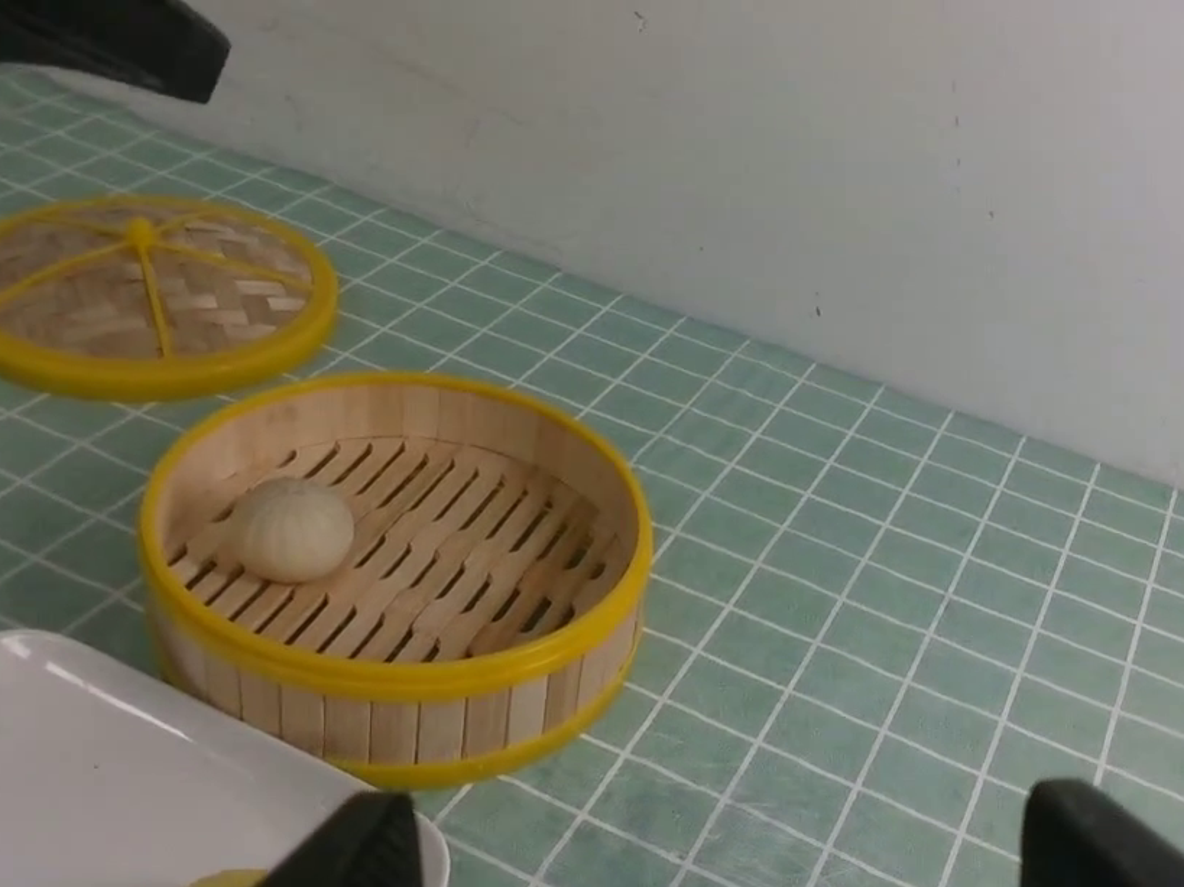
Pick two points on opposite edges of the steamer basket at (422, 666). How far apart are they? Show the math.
Real span ≈ 20.7 cm
Opposite edges: (148, 580), (646, 580)
Apparent span = 646 - 148 = 498 px
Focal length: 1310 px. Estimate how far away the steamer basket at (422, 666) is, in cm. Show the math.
Distance from the camera = focal length × real span / apparent span = 1310 × 20.7 / 498 = 54.5 cm
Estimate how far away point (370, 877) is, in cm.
10.1
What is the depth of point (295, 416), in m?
0.661
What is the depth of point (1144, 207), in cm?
74.6
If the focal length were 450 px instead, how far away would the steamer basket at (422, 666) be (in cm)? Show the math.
Distance from the camera = focal length × real span / apparent span = 450 × 20.7 / 498 = 18.7 cm
